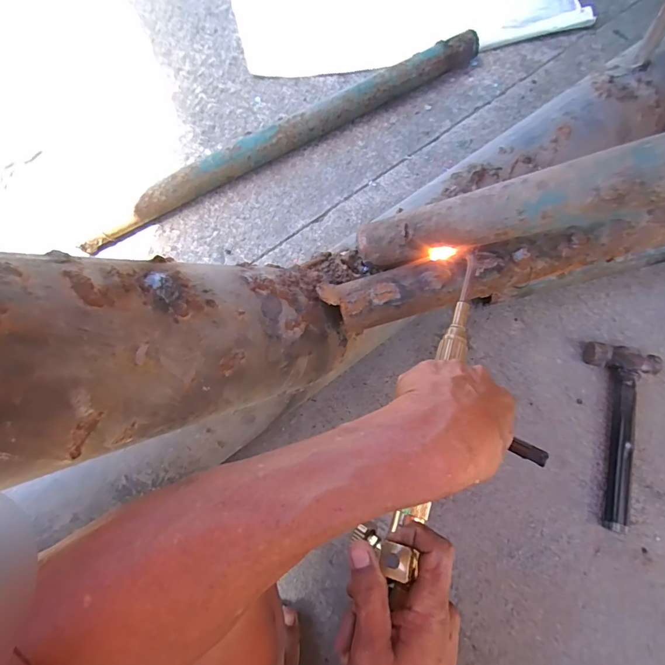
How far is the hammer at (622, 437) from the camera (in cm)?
58.8
